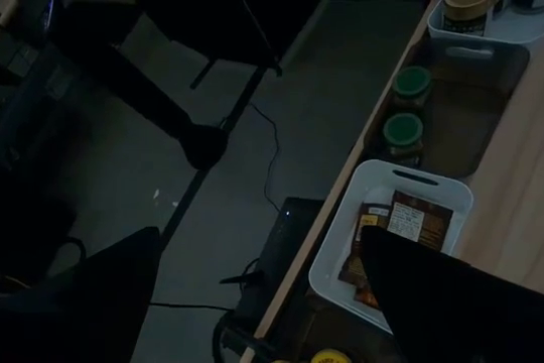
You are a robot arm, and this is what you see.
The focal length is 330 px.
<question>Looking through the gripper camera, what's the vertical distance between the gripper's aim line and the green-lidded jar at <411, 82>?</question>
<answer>up: 1.5in</answer>
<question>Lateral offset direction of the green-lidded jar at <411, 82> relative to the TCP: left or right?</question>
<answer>right</answer>
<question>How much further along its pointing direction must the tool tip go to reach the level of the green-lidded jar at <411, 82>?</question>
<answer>about 13.7in</answer>
